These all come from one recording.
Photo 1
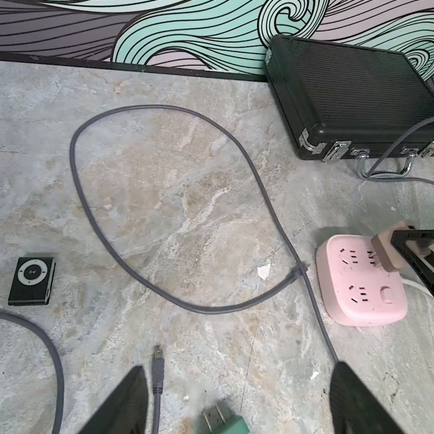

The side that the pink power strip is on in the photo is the right.
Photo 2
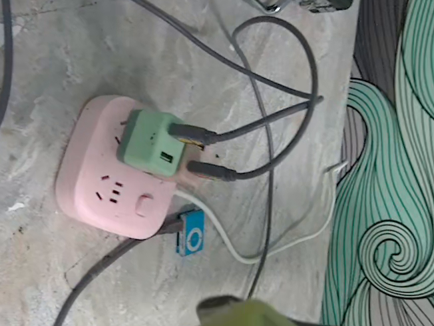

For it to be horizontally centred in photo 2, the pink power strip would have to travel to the right.
